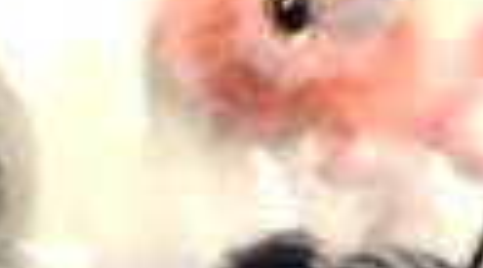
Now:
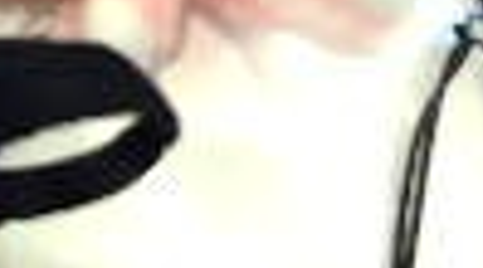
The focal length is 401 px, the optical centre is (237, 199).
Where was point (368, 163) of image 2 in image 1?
[468, 225]
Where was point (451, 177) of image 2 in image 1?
out of view
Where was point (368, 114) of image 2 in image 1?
[474, 191]
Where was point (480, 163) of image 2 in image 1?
out of view
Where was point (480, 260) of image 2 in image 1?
out of view
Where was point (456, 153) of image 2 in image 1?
out of view
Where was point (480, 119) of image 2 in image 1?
out of view
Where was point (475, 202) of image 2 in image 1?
out of view
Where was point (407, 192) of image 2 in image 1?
out of view
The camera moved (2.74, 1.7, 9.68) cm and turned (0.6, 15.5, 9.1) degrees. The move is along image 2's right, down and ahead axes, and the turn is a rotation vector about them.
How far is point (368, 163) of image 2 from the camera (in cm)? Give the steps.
Same point in image 1: (468, 225)
Lens distortion: too large to triangulate
Depth by eye ≈ 17.0 cm
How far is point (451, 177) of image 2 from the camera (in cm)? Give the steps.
Same point in image 1: out of view, so can't triangulate
Depth by eye ≈ 20.8 cm
